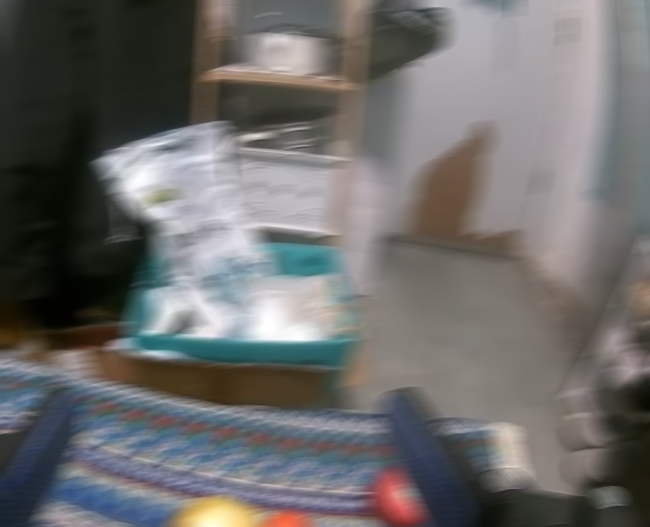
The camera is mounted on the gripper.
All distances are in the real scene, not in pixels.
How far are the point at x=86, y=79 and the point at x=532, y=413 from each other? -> ~131.0 centimetres
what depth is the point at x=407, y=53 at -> ~78.1 centimetres
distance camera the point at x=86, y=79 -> ~55.9 centimetres
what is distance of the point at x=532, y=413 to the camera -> ~103.2 centimetres
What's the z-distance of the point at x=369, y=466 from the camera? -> ~42.6 centimetres
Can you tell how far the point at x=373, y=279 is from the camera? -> ~150.7 centimetres
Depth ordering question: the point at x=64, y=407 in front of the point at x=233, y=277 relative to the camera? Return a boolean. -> true
